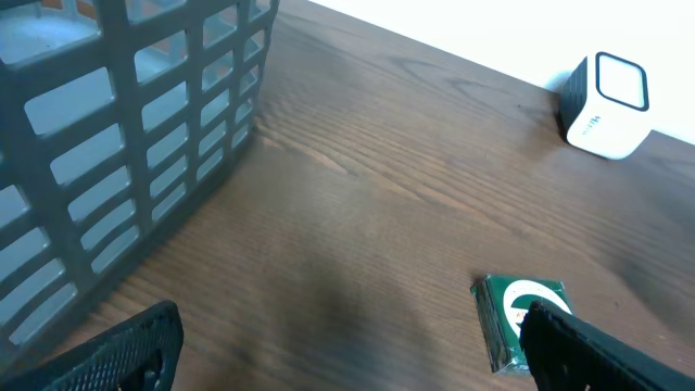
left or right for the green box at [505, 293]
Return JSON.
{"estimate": "right"}

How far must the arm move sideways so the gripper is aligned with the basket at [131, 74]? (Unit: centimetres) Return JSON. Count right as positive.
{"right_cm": -7.4}

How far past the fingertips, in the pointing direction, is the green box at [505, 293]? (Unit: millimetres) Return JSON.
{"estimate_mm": 121}

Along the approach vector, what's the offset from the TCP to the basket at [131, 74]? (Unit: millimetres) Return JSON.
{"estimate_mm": 54}

